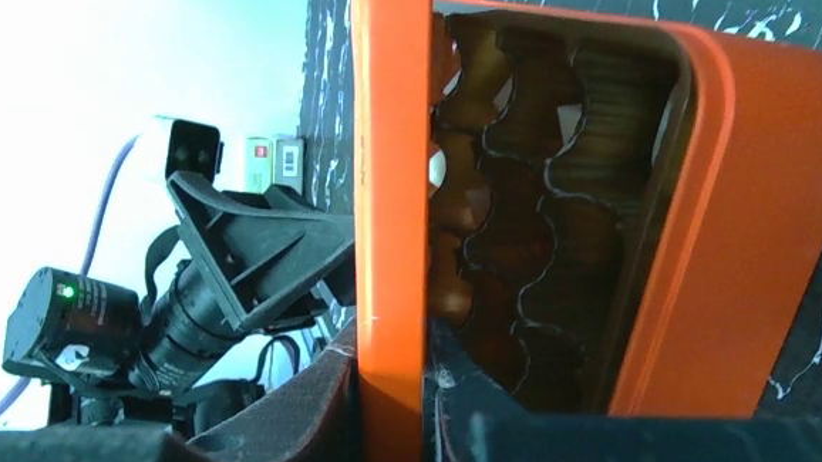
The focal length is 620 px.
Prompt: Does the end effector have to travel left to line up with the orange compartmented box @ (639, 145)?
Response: no

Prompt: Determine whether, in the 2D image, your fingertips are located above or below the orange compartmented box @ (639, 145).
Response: below

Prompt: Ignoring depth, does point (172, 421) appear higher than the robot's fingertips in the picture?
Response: no

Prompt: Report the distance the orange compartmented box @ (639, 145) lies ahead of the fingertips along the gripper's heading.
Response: 5.4 centimeters

